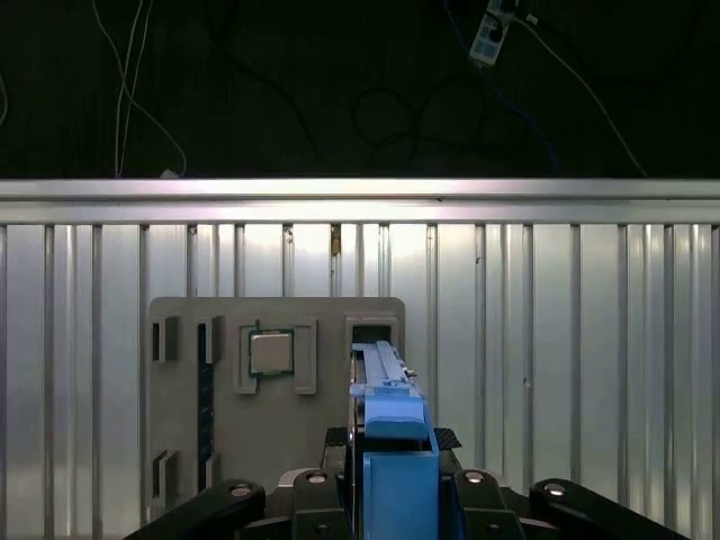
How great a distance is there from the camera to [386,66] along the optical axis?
3.937 feet

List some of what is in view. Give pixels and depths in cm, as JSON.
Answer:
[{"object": "disk", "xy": [389, 423], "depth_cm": 12.9}, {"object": "chip", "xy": [271, 352], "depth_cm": 34.9}]

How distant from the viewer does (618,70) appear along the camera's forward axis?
1.206 m

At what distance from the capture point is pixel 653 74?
120.6cm

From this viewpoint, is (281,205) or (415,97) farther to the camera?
(415,97)

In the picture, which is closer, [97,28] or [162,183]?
[162,183]

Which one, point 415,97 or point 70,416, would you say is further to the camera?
point 415,97

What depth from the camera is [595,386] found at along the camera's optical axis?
0.370 m

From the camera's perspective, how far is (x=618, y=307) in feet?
1.216

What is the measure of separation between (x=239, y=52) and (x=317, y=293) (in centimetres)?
108.5

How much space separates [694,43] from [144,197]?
4.909ft

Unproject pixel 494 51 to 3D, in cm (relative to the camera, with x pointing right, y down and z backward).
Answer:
(36.9, -61.0, -119.7)

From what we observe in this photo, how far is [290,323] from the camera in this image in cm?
35.8

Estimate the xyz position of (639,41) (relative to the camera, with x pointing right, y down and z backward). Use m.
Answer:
(0.771, -0.646, -1.207)

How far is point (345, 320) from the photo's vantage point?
33.2cm

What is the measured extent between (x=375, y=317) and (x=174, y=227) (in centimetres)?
18.3

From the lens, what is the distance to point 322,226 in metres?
0.370

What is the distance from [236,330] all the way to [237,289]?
37 millimetres
